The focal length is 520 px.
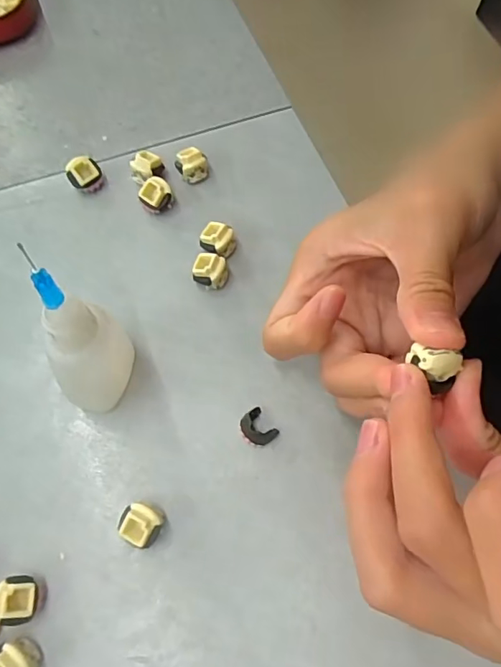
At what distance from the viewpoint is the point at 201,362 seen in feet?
0.778

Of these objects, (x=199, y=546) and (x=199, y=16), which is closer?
(x=199, y=546)

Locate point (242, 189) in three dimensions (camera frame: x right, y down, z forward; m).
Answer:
(-0.004, -0.077, 0.274)

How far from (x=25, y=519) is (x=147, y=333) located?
0.092 meters

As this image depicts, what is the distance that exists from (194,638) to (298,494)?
0.219 ft

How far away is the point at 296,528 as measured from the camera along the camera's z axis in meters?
0.210

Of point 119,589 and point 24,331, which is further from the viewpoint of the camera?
point 24,331

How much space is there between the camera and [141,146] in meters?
0.282

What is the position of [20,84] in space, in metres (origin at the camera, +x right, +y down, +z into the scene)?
(-0.134, -0.145, 0.299)

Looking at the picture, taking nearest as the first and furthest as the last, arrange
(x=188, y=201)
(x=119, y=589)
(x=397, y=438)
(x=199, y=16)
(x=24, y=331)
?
(x=397, y=438), (x=119, y=589), (x=24, y=331), (x=188, y=201), (x=199, y=16)

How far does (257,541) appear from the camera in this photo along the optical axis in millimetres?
208

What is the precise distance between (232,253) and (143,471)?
0.112 m

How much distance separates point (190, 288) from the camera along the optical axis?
251 millimetres

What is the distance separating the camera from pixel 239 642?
0.194m

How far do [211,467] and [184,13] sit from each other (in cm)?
27.9

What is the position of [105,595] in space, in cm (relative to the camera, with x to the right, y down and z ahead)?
(-5.6, 10.1, 19.8)

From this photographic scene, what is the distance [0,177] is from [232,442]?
186 mm

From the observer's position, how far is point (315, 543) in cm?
20.8

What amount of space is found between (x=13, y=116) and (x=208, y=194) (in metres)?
0.122

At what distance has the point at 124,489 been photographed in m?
0.214

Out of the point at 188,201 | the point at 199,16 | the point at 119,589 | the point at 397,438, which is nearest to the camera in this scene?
the point at 397,438

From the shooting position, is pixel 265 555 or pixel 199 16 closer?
pixel 265 555

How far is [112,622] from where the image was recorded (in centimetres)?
19.5
